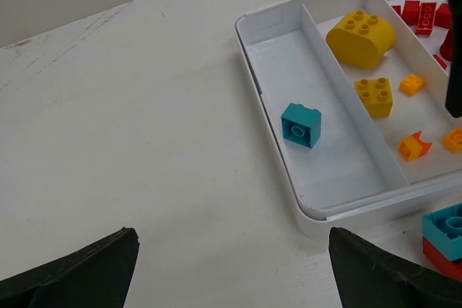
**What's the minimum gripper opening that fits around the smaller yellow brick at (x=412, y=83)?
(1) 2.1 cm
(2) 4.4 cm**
1

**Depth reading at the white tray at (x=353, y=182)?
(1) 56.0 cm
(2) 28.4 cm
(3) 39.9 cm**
2

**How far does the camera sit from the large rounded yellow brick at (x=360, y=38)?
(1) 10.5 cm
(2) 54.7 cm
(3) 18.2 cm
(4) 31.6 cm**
4

